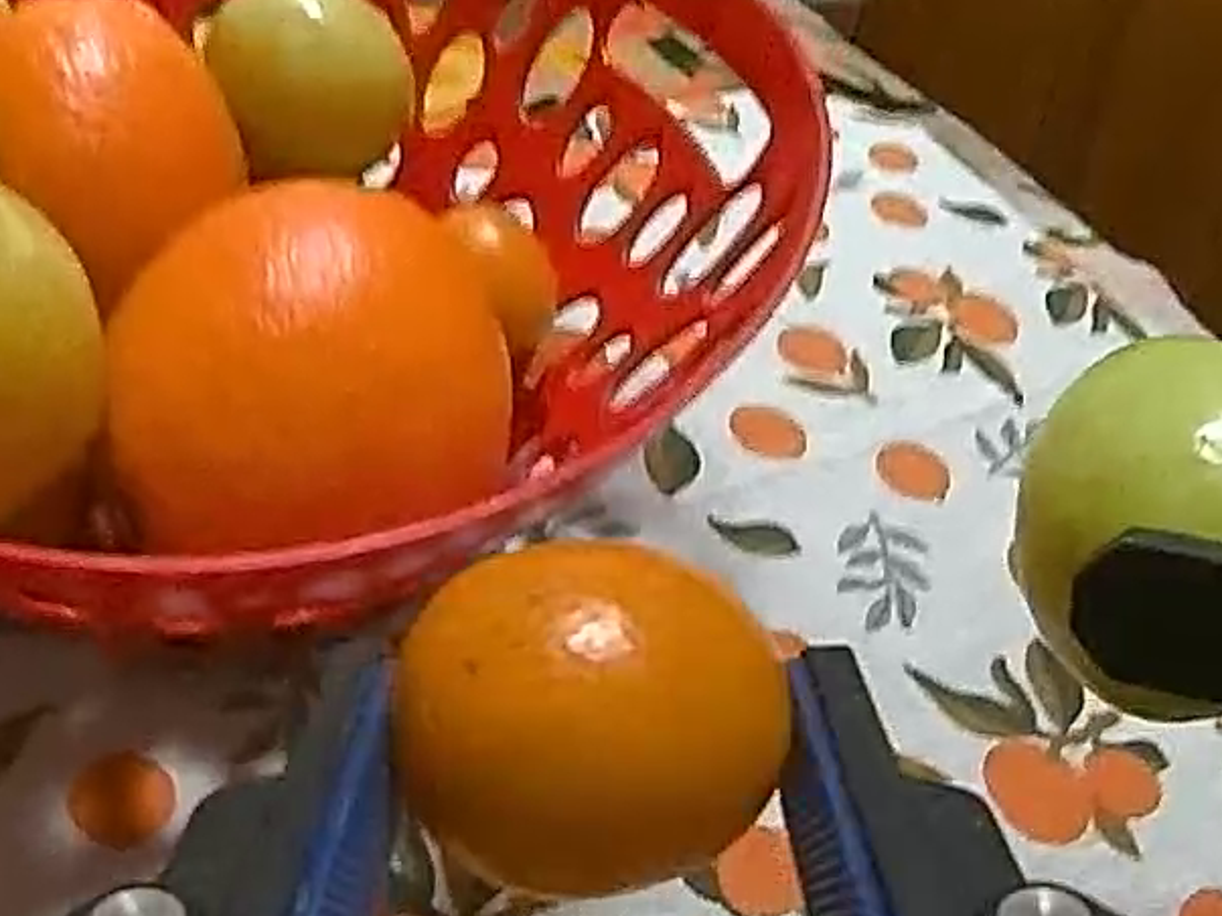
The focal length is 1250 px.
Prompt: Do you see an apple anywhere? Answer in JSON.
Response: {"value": true}

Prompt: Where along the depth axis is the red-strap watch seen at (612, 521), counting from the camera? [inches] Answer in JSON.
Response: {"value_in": null}

